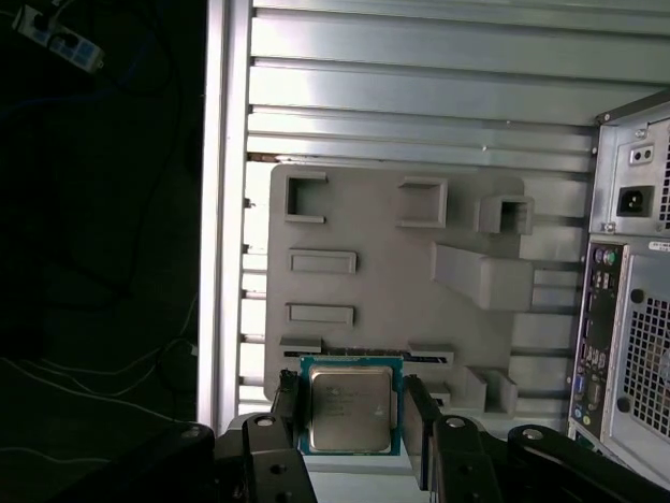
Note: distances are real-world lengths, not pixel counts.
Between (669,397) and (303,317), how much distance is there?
0.862 feet

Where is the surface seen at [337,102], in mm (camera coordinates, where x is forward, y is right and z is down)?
(364, 2, -127)

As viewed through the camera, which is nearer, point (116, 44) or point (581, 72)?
point (581, 72)

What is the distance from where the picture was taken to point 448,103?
365 mm

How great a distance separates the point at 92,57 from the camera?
1144 millimetres

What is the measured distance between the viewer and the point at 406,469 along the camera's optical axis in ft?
1.273

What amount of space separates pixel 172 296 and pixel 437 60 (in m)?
1.061

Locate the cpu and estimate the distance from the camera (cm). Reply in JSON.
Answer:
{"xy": [348, 412], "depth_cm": 15.2}

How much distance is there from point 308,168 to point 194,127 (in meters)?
0.931

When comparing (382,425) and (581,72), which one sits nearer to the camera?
(382,425)

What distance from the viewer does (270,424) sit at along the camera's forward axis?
0.373ft

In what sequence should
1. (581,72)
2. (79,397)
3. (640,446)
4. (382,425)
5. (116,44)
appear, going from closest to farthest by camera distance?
(382,425), (640,446), (581,72), (116,44), (79,397)

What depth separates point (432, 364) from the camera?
0.350m

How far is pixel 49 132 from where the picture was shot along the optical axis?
1164 millimetres

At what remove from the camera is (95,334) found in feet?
4.030

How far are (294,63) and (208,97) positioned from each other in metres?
0.078

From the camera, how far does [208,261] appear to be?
371 millimetres

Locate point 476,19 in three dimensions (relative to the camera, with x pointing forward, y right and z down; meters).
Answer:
(0.359, 0.119, -0.195)
